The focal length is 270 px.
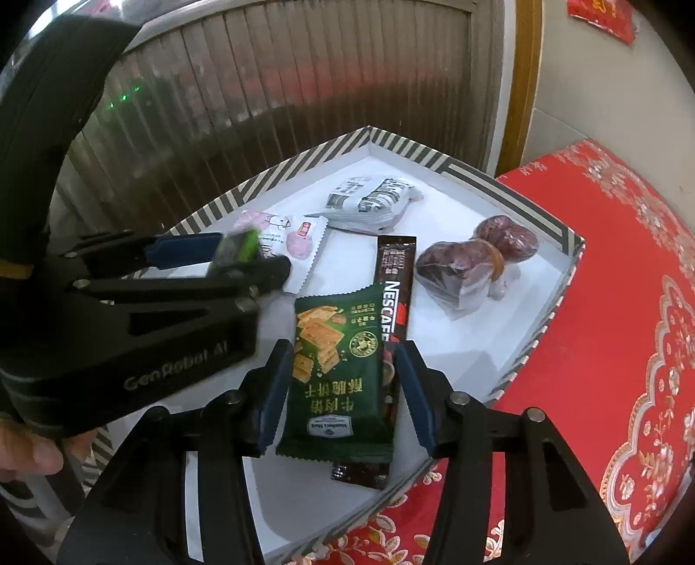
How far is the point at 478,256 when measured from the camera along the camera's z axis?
12.3 cm

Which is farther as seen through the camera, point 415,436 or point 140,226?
point 140,226

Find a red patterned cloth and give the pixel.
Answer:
(617, 304)

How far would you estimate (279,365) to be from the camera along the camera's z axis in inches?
3.72

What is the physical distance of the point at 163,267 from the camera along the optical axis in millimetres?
132

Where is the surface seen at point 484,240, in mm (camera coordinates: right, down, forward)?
(79, -25, 136)

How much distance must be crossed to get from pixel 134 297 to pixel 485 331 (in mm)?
166

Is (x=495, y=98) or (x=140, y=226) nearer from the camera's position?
(x=140, y=226)

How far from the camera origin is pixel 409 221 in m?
0.195

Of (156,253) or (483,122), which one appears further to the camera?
(483,122)

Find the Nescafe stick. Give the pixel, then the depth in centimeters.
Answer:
(393,296), 14.8 centimeters

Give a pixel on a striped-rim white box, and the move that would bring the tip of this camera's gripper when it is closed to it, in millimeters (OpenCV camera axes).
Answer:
[469, 170], offset (96, -125, 49)

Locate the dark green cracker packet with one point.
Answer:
(335, 365)

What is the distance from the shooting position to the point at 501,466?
96 mm

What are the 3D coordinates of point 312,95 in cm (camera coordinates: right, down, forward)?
(-3.9, -22.7, 26.2)

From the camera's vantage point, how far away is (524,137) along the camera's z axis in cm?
48.4

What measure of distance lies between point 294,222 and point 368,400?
0.136m

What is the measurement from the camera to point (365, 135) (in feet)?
0.784

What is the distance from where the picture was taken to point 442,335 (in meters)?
0.141

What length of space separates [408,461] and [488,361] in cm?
6.8

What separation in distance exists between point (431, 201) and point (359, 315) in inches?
4.96
